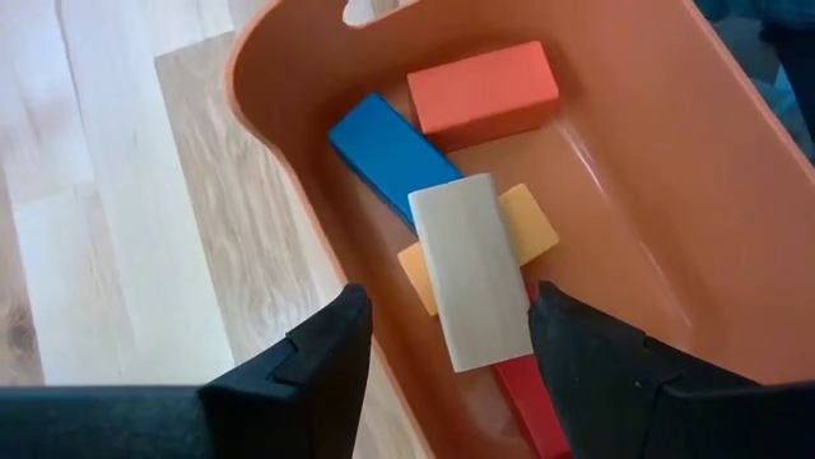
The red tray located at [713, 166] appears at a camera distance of 14.2 centimetres.
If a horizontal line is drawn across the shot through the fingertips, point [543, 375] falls below it.
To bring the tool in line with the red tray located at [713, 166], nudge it right.
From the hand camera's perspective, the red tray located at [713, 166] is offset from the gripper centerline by 2.9 centimetres up.
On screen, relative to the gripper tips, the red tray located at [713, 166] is higher.
